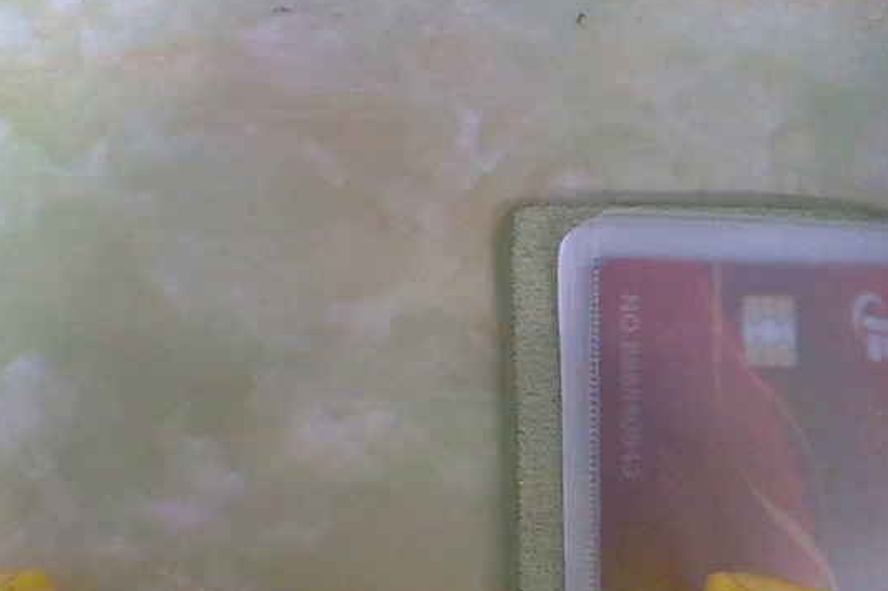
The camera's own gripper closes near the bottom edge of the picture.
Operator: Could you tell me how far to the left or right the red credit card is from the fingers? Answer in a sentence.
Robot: Laterally, the red credit card lies away from the gripper tips by 0.061 metres right.
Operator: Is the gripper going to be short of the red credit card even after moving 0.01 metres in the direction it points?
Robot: yes
